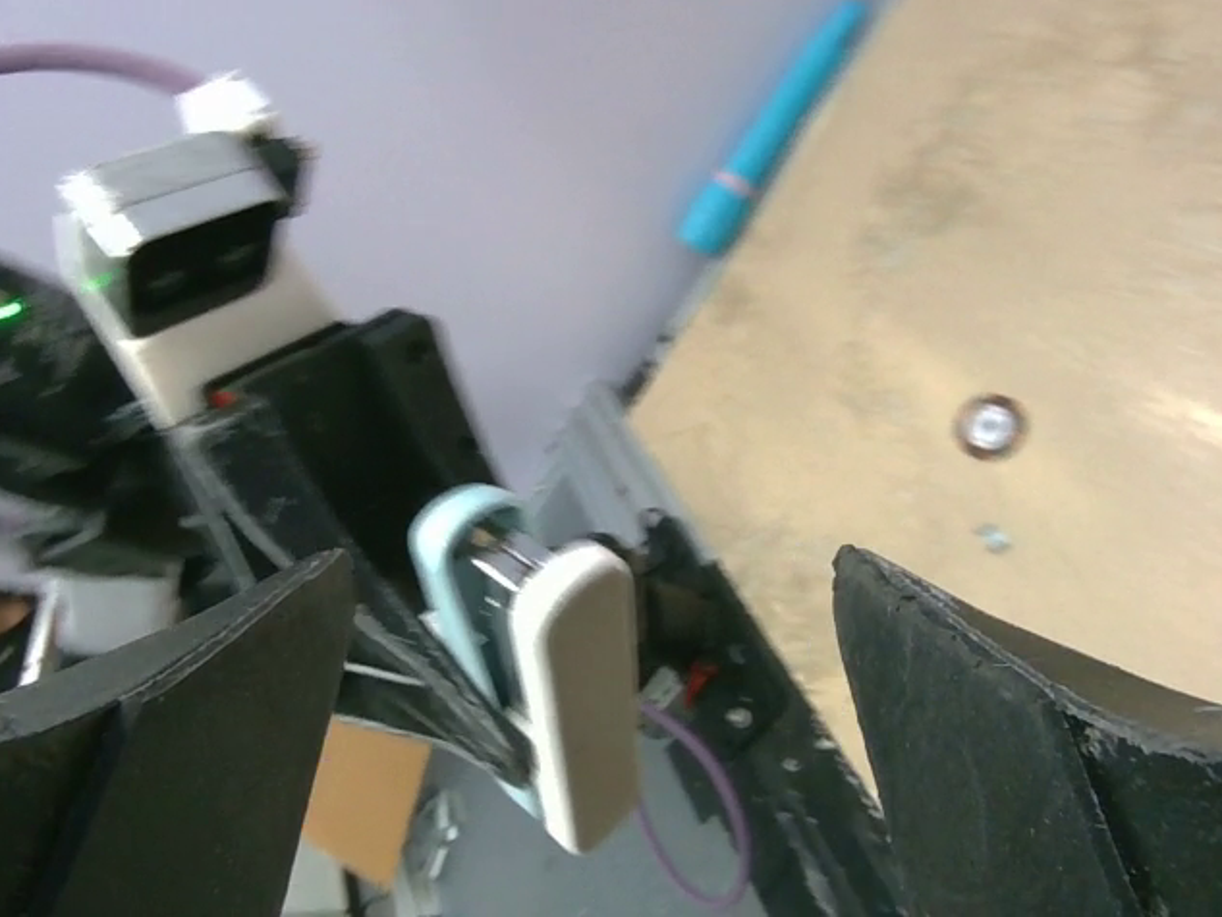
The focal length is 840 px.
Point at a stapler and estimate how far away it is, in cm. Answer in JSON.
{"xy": [529, 607], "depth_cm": 17.9}
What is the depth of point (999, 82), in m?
0.544
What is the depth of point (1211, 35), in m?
0.443
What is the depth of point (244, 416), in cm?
20.9
